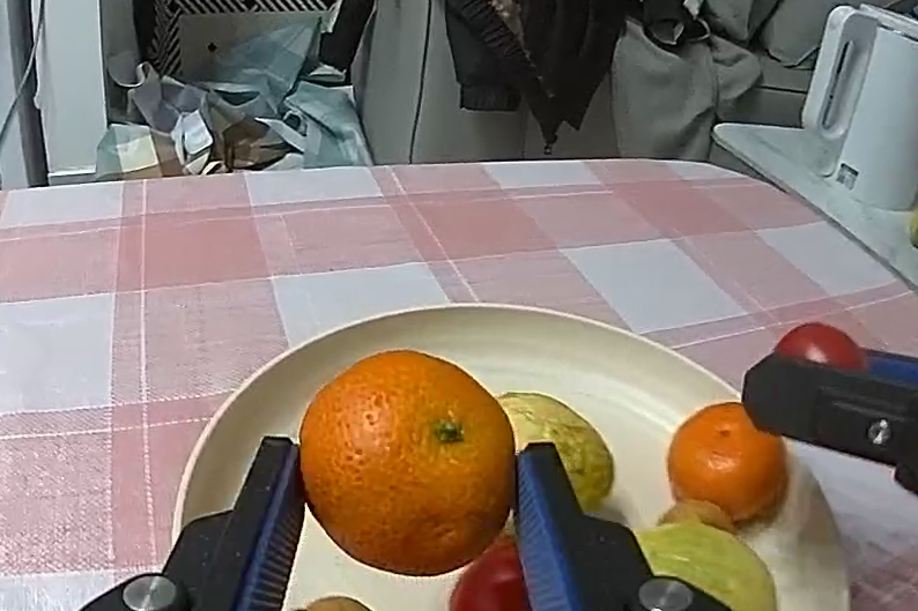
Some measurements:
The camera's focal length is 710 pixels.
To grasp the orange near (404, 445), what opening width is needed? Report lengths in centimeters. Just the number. 3.6
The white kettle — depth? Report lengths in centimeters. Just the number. 66.4
